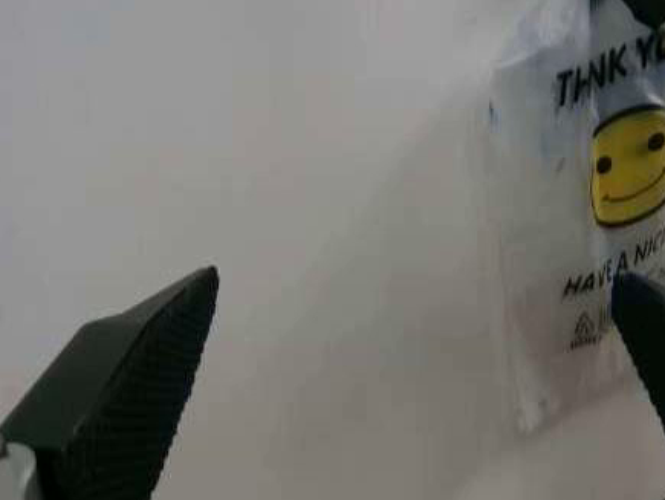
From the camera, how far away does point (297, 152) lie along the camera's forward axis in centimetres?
47.5

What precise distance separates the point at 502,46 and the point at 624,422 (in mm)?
381

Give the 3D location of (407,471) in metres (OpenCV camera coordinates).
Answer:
(0.087, 0.191, 0.556)

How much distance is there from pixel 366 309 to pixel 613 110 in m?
0.294

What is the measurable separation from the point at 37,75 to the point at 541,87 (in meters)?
0.440

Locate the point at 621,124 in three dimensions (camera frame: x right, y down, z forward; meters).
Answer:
(0.294, -0.096, 0.483)

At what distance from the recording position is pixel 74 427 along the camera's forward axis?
0.077 metres

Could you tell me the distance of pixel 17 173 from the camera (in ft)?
1.486

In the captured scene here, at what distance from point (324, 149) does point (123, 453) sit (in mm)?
404

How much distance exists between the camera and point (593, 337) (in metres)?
0.517

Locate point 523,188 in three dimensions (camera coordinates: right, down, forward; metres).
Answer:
(0.183, -0.044, 0.463)

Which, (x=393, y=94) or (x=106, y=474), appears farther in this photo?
(x=393, y=94)

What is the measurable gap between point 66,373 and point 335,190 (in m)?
0.405

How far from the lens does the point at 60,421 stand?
0.257ft

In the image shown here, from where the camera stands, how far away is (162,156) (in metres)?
0.463

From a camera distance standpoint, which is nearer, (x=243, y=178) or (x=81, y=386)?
(x=81, y=386)

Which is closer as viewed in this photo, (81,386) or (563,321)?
(81,386)

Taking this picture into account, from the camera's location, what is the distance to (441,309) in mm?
522

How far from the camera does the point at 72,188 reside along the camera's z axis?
46.0 centimetres

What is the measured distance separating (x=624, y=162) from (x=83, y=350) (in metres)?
0.530

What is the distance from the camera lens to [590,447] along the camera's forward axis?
0.580 meters
